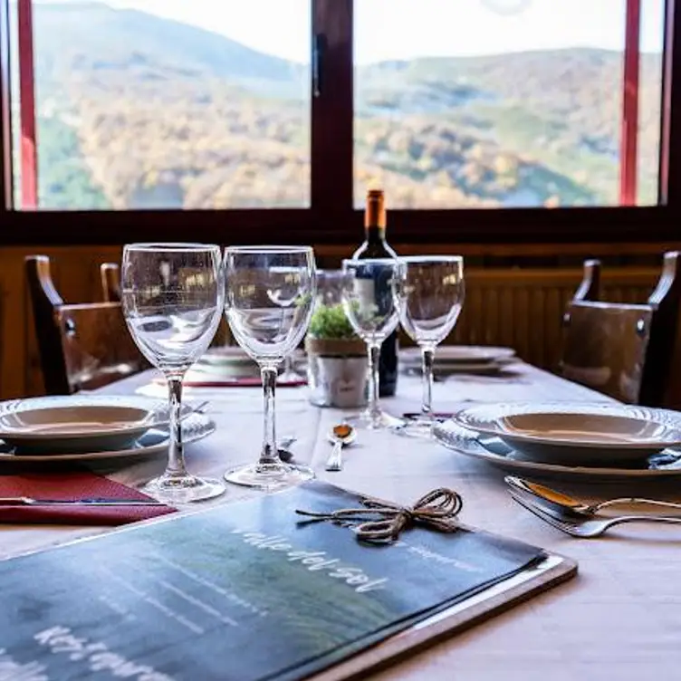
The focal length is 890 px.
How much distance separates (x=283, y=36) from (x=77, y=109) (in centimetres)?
67

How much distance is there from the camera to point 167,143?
2.71 m

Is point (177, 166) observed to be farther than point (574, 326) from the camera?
Yes

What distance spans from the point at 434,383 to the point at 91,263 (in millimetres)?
1455

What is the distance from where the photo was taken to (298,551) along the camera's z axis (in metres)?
0.50

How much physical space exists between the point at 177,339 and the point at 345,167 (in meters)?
1.94

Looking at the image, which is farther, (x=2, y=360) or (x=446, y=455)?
(x=2, y=360)

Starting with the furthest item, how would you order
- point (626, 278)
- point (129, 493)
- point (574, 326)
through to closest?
1. point (626, 278)
2. point (574, 326)
3. point (129, 493)

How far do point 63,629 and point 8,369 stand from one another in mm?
2312

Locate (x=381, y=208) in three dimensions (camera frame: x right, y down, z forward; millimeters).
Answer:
(59, -187, 1270)

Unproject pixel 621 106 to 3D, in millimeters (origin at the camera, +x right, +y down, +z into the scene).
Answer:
(844, -702, 2680)

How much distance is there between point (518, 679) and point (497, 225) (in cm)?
226

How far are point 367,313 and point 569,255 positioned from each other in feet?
5.35

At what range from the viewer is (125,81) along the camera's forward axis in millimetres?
2719

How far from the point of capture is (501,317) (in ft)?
8.24

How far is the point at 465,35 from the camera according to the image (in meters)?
2.64

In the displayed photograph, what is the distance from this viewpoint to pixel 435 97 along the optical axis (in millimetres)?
2672

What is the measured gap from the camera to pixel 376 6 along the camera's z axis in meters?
2.59

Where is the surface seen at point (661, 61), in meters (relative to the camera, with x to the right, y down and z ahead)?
(0.93, -0.81, 2.58)

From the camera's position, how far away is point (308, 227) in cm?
256

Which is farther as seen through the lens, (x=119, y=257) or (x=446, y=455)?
(x=119, y=257)

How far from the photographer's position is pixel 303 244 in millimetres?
2559

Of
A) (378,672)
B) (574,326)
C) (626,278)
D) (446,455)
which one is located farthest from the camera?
(626,278)
